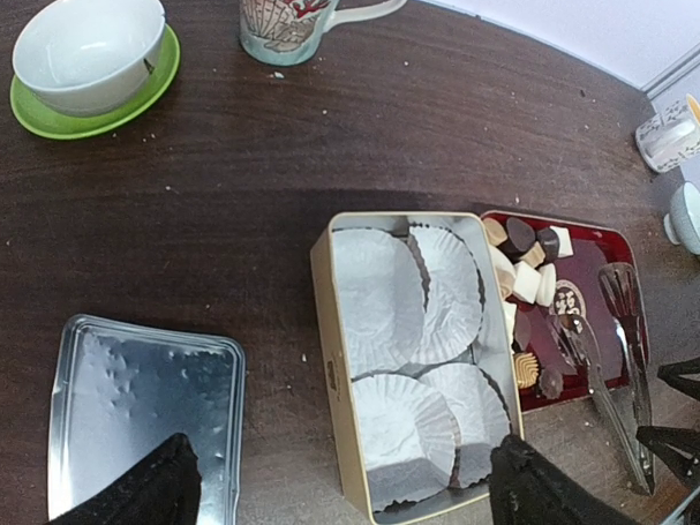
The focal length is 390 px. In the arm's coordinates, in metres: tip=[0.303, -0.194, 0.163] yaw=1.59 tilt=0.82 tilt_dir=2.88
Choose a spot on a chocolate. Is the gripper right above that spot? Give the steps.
Chocolate: at (521, 237)
Going straight down, the gripper lands at: (276, 424)
Gap right in the picture ≈ 0.196 m
Gap up in the picture ≈ 0.144 m
Picture right, in the arm's axes = (cos(yaw), sin(yaw)) = (cos(1.59), sin(1.59)) = (-0.019, 1.000)
Picture up, in the arm's axes = (-sin(yaw), cos(yaw)) = (-1.000, -0.019)
Move = gap right * picture right + gap up * picture up = 0.196 * (-0.019, 1.000) + 0.144 * (-1.000, -0.019) = (-0.148, 0.193) m
Target = tip + move = (0.303, -0.194) + (-0.148, 0.193) = (0.155, -0.001) m
Distance to move = sqrt((-0.148)^2 + 0.193^2) = 0.243 m
Lined up (within 0.02 m)? 0.243 >= 0.02, so no
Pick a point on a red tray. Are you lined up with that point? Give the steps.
Red tray: at (596, 245)
Going straight down, the gripper lands at: (276, 424)
Gap right in the picture ≈ 0.335 m
Gap up in the picture ≈ 0.163 m
Picture right, in the arm's axes = (cos(yaw), sin(yaw)) = (cos(1.59), sin(1.59)) = (-0.019, 1.000)
Picture up, in the arm's axes = (-sin(yaw), cos(yaw)) = (-1.000, -0.019)
Move = gap right * picture right + gap up * picture up = 0.335 * (-0.019, 1.000) + 0.163 * (-1.000, -0.019) = (-0.169, 0.332) m
Target = tip + move = (0.303, -0.194) + (-0.169, 0.332) = (0.134, 0.138) m
Distance to move = sqrt((-0.169)^2 + 0.332^2) = 0.373 m
Lined up (within 0.02 m)? 0.373 >= 0.02, so no
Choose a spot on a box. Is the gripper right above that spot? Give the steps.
Box: at (490, 349)
Going straight down, the gripper lands at: (276, 424)
Gap right in the picture ≈ 0.146 m
Gap up in the picture ≈ 0.049 m
Picture right, in the arm's axes = (cos(yaw), sin(yaw)) = (cos(1.59), sin(1.59)) = (-0.019, 1.000)
Picture up, in the arm's axes = (-sin(yaw), cos(yaw)) = (-1.000, -0.019)
Move = gap right * picture right + gap up * picture up = 0.146 * (-0.019, 1.000) + 0.049 * (-1.000, -0.019) = (-0.052, 0.145) m
Target = tip + move = (0.303, -0.194) + (-0.052, 0.145) = (0.251, -0.049) m
Distance to move = sqrt((-0.052)^2 + 0.145^2) = 0.154 m
Lined up (within 0.02 m)? 0.154 >= 0.02, so no
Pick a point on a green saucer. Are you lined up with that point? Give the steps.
Green saucer: at (47, 124)
Going straight down, the gripper lands at: (276, 424)
Gap right in the picture ≈ -0.197 m
Gap up in the picture ≈ 0.193 m
Picture right, in the arm's axes = (cos(yaw), sin(yaw)) = (cos(1.59), sin(1.59)) = (-0.019, 1.000)
Picture up, in the arm's axes = (-sin(yaw), cos(yaw)) = (-1.000, -0.019)
Move = gap right * picture right + gap up * picture up = -0.197 * (-0.019, 1.000) + 0.193 * (-1.000, -0.019) = (-0.189, -0.201) m
Target = tip + move = (0.303, -0.194) + (-0.189, -0.201) = (0.114, -0.395) m
Distance to move = sqrt((-0.189)^2 + (-0.201)^2) = 0.276 m
Lined up (within 0.02 m)? 0.276 >= 0.02, so no
